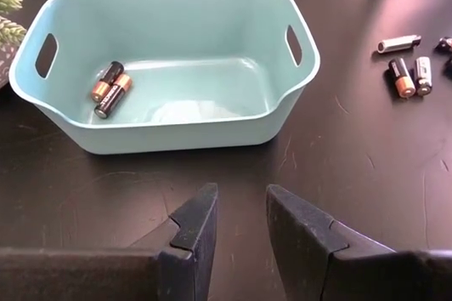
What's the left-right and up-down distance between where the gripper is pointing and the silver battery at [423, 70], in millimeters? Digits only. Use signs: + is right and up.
[203, 37]

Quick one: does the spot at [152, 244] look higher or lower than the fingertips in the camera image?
lower

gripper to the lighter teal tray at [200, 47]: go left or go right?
left

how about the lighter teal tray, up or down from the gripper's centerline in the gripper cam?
up

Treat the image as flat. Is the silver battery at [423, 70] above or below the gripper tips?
above

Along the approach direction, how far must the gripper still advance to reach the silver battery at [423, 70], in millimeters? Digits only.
199

